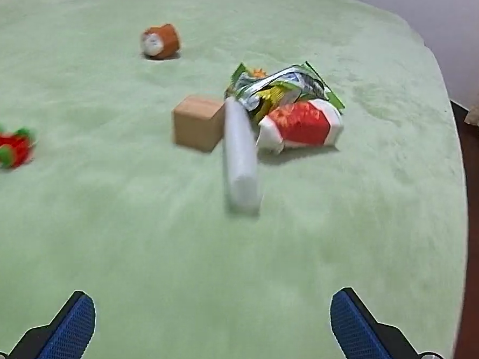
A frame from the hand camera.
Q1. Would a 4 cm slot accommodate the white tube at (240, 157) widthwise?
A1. yes

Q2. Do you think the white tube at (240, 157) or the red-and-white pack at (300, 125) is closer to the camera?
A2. It looks like the white tube is nearer.

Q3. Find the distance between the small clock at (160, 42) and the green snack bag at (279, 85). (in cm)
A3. Looks like 21.5 cm.

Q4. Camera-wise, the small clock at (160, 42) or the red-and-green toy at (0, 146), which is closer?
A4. The nearer one is the red-and-green toy.

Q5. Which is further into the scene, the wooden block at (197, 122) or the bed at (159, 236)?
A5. the wooden block

